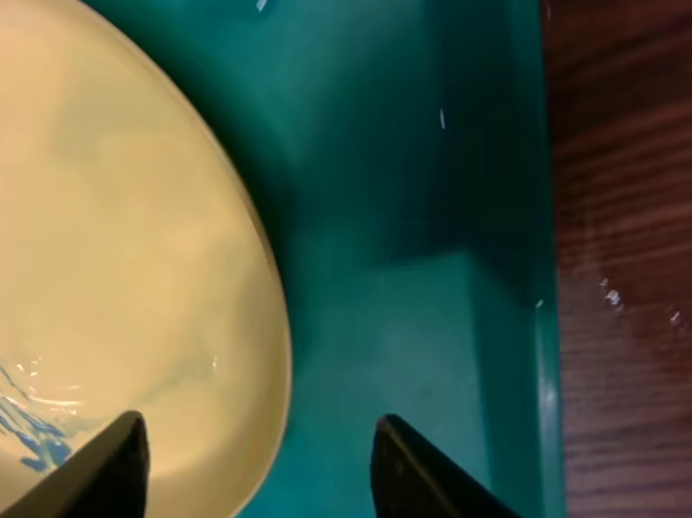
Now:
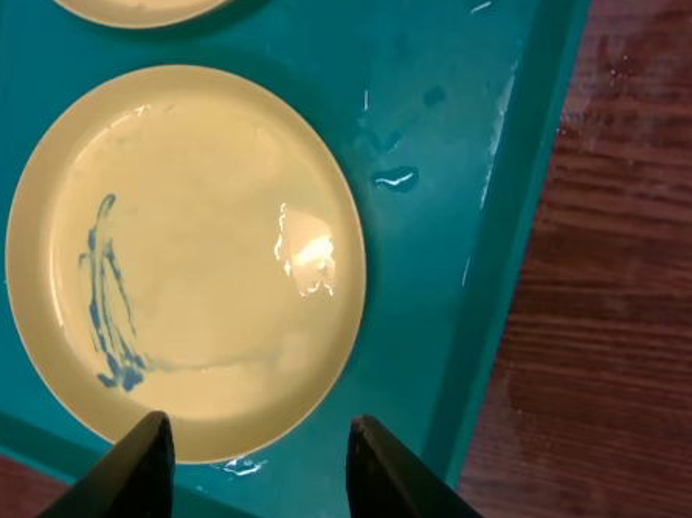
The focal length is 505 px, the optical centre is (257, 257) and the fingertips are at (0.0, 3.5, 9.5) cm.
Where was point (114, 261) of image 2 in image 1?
out of view
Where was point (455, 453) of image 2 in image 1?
[541, 417]
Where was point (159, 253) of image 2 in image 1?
out of view
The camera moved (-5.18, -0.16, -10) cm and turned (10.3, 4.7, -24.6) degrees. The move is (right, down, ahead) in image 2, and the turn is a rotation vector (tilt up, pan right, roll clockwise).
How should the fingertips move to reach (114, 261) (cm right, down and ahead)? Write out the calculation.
Same point in image 1: out of view, so can't triangulate
Depth by eye ≈ 26.5 cm
Right of the camera = (x - centre x) * depth / focal length = (114 - 257) * 26.5 / 505 = -7.5 cm
Down from the camera = (y - centre y) * depth / focal length = (261 - 257) * 26.5 / 505 = 0.2 cm
Offset = (right, down, depth) - fingertips = (-7.5, 0.2, 26.5) - (0.0, 3.5, 9.5) = (-7.5, -3.3, 17.0) cm
Is that point where the fingertips would close? no
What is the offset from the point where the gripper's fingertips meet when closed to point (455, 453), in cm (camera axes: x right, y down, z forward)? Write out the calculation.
Same point in image 1: (541, 417)
Lens distortion: small
Corrected for the turn = (541, 417) rotated by (-10.3, -4.7, 24.6) degrees = (398, 619)
Shift in y = 619 - 453 = 166 px
Pixels from centre = 619 - 257 = 362 px
Depth = (focal length * move down - pixels from centre * move ahead) / shift = (505 * (-0.16) - 362 * (-10)) / 166 = (-80.8 - (-3620)) / 166 = 3539.2 / 166 = 21.3 cm
Right of the camera = (x - centre x) * depth / focal length = (455 - 257) * 21.3 / 505 = 8.4 cm
Down from the camera = (y - centre y) * depth / focal length = (453 - 257) * 21.3 / 505 = 8.3 cm
Offset = (right, down, depth) - fingertips = (8.4, 8.3, 21.3) - (0.0, 3.5, 9.5) = (8.4, 4.8, 11.8) cm
Is that point where the fingertips would close? no
